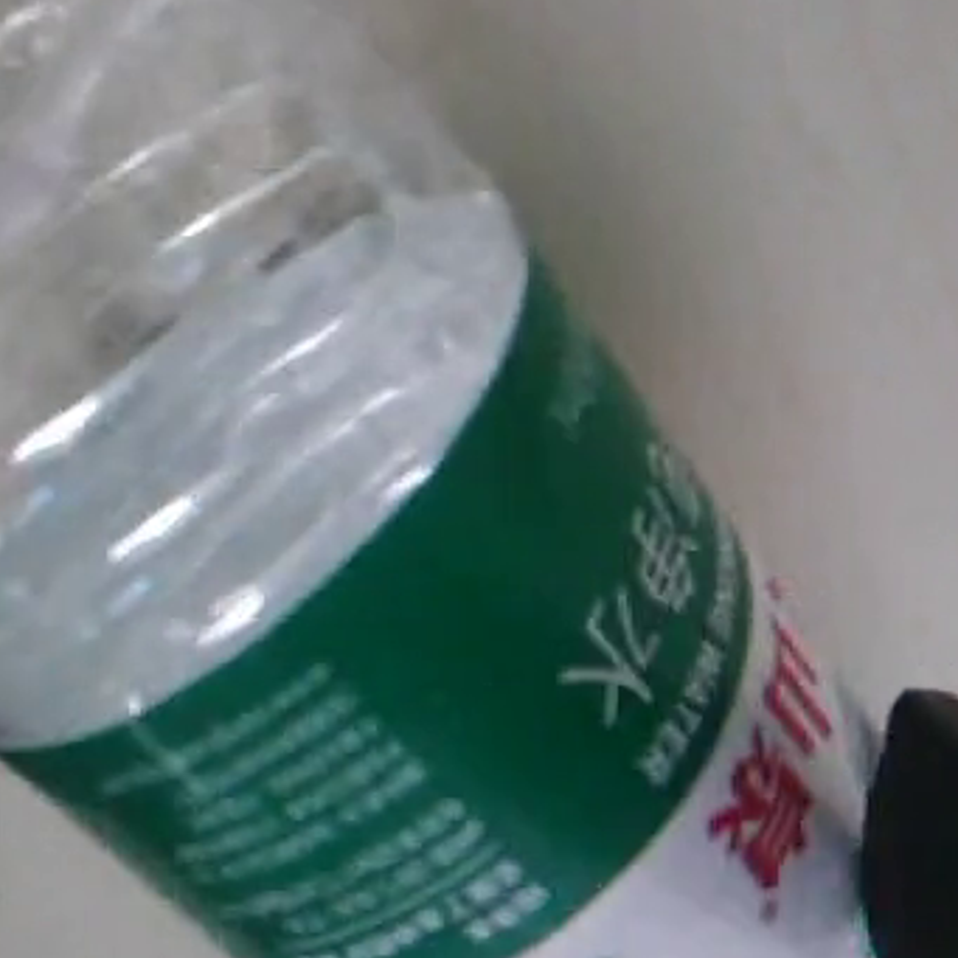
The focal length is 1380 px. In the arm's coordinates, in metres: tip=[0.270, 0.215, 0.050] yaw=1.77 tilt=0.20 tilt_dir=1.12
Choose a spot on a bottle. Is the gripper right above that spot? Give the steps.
Bottle: pixel (184, 405)
Where the gripper would land: (432, 791)
Gap right in the image ≈ -0.019 m
Gap up in the image ≈ 0.043 m
Image right, in the arm's axes = (cos(yaw), sin(yaw)) = (cos(1.77), sin(1.77)) = (-0.198, 0.980)
Image up, in the arm's axes = (-sin(yaw), cos(yaw)) = (-0.980, -0.198)
Move = gap right * image right + gap up * image up = -0.019 * (-0.198, 0.980) + 0.043 * (-0.980, -0.198) = (-0.038, -0.027) m
New position = tip + move = (0.270, 0.215) + (-0.038, -0.027) = (0.232, 0.188) m
Distance to move = sqrt((-0.038)^2 + (-0.027)^2) = 0.047 m
Lined up (within 0.02 m)? 0.047 >= 0.02, so no
